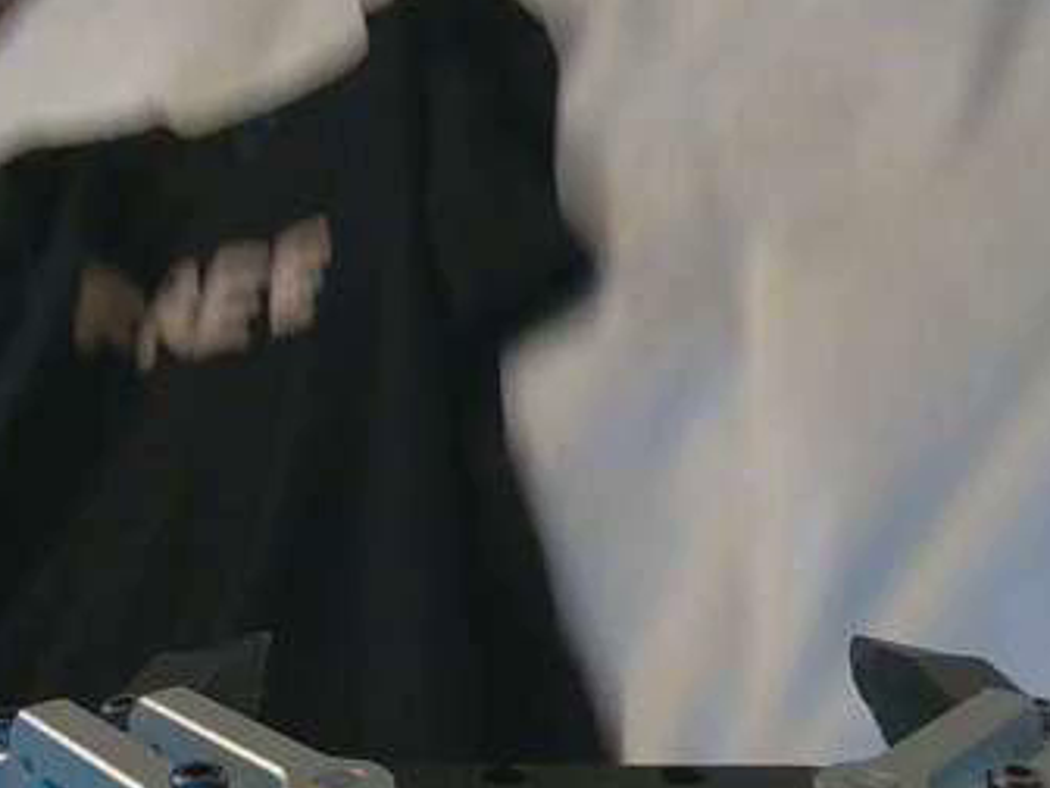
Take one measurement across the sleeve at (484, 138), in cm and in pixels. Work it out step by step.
Real size ≈ 5.5 cm
Opposite edges: (430, 148), (553, 127)
Size in the image = √((553 − 430)² + (148 − 127)²) = 125 px
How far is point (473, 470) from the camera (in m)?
0.40
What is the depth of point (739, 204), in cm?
44.6
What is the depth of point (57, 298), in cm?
61.0
